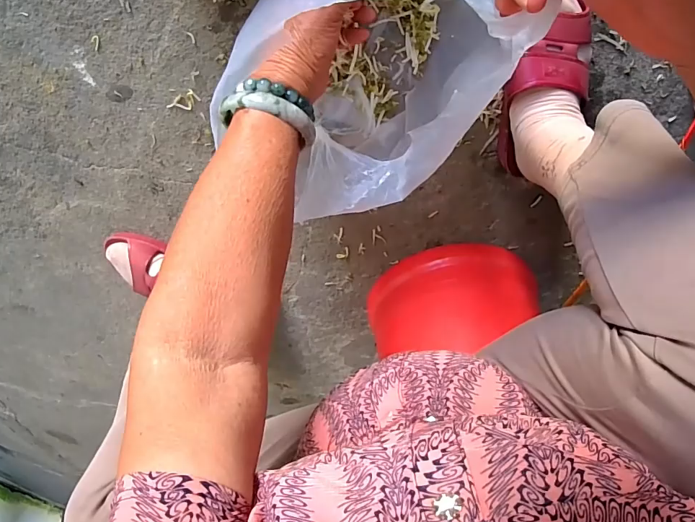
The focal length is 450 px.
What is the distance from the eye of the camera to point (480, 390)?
305 mm

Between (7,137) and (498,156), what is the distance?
64.8cm

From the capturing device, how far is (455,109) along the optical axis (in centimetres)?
26.8

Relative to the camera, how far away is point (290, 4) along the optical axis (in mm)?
251

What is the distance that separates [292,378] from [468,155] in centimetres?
56.9

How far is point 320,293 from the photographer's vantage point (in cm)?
65.5

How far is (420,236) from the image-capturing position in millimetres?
575

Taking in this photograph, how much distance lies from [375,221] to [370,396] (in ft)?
0.888

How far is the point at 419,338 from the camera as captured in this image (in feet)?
1.747

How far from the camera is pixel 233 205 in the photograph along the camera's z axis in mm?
254

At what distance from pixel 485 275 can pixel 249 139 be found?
375 millimetres

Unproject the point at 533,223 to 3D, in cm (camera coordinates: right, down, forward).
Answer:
(24.4, -4.5, 54.7)

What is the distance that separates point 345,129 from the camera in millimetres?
443

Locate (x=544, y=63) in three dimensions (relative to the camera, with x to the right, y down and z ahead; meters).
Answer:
(0.183, -0.178, 0.350)

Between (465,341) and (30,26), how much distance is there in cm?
64.5

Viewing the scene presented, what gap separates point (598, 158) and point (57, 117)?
1.928 ft

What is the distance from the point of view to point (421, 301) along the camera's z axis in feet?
1.772

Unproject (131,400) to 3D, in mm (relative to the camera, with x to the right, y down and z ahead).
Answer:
(-119, 80, 218)
